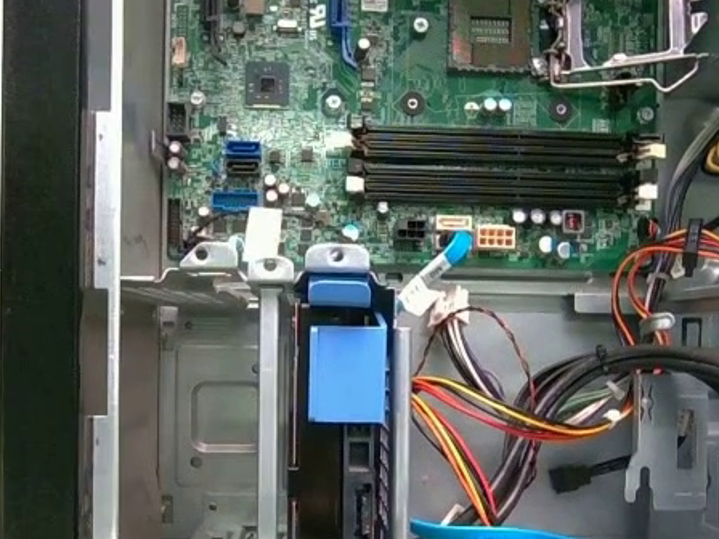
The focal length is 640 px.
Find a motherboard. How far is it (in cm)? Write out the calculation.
Pixel: (361, 92)
Endpoints: (167, 110), (657, 110)
Span in pixels = 657 − 167 = 490 px
Real span ≈ 24.3 cm
Distance from the camera = focal length × real span ÷ span in pixels = 640 × 24.3 ÷ 490 = 31.7 cm
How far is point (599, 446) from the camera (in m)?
0.333
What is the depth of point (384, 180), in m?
0.306
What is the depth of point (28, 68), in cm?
15.1
